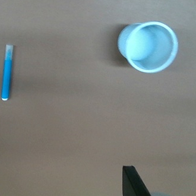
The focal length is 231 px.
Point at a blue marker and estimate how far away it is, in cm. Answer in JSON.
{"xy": [6, 72], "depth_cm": 52.4}
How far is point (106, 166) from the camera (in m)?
0.593
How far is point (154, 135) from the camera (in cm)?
55.8
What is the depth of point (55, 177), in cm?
61.4
